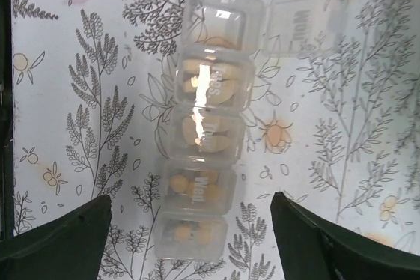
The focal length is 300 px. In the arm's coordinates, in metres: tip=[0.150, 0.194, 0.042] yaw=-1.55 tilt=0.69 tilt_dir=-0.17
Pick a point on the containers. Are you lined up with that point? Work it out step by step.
Containers: at (205, 131)
Where the gripper would land, going straight down: (184, 185)
Gap right in the picture ≈ 0.013 m
Gap up in the picture ≈ 0.033 m
Picture right, in the arm's axes = (cos(yaw), sin(yaw)) = (cos(-1.55), sin(-1.55)) = (0.021, -1.000)
Picture up, in the arm's axes = (-sin(yaw), cos(yaw)) = (1.000, 0.021)
Move = gap right · picture right + gap up · picture up = 0.013 · (0.021, -1.000) + 0.033 · (1.000, 0.021) = (0.033, -0.012) m
Goal = tip + move = (0.150, 0.194) + (0.033, -0.012) = (0.183, 0.182) m
Length of the move = √(0.033² + (-0.012)²) = 0.035 m
Lined up (within 0.02 m)? 0.035 ≥ 0.02, so no
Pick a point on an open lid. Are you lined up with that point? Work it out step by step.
Open lid: at (302, 19)
Where the gripper would land, going straight down: (184, 185)
Gap right in the picture ≈ 0.069 m
Gap up in the picture ≈ 0.097 m
Picture right, in the arm's axes = (cos(yaw), sin(yaw)) = (cos(-1.55), sin(-1.55)) = (0.021, -1.000)
Picture up, in the arm's axes = (-sin(yaw), cos(yaw)) = (1.000, 0.021)
Move = gap right · picture right + gap up · picture up = 0.069 · (0.021, -1.000) + 0.097 · (1.000, 0.021) = (0.098, -0.067) m
Goal = tip + move = (0.150, 0.194) + (0.098, -0.067) = (0.248, 0.127) m
Length of the move = √(0.098² + (-0.067)²) = 0.119 m
Lined up (within 0.02 m)? 0.119 ≥ 0.02, so no
